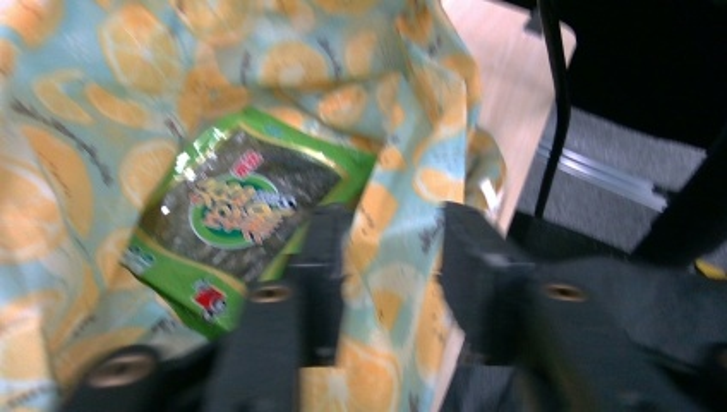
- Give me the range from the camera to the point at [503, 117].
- Measured from the camera, the point at [503, 117] is 30.2 centimeters away.
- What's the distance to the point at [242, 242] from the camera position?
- Looking through the camera, the point at [242, 242] is about 19.6 centimeters away.
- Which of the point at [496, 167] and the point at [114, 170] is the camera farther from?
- Given the point at [496, 167] and the point at [114, 170], the farther one from the lens is the point at [496, 167].
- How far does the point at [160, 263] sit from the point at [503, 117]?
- From the point at [503, 117] to the point at [160, 263] it is 26.5 centimeters.
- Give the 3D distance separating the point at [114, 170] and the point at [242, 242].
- The actual distance between the point at [114, 170] and the point at [242, 242] is close to 7.3 centimeters.
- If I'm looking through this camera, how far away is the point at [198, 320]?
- Looking through the camera, the point at [198, 320] is about 17.2 centimeters away.
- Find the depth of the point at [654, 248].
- Measured from the camera, the point at [654, 248] is 44.8 centimeters away.
